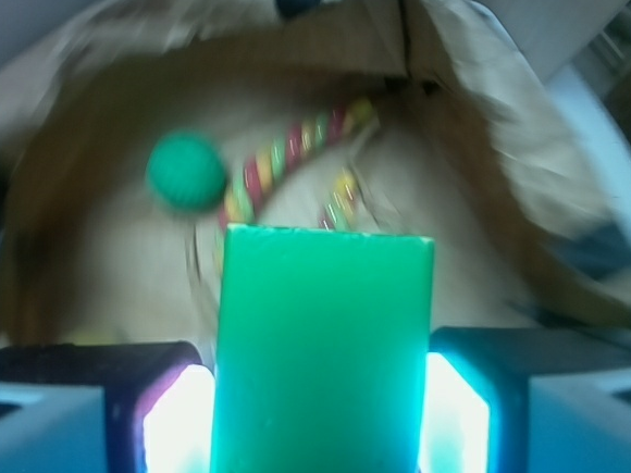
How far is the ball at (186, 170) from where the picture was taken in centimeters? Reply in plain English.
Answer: Its depth is about 19.6 centimeters.
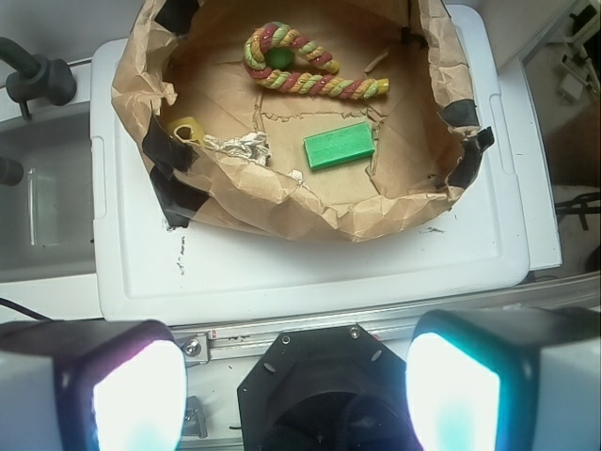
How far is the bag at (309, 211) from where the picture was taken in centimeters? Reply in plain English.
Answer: Its depth is about 17.7 centimeters.
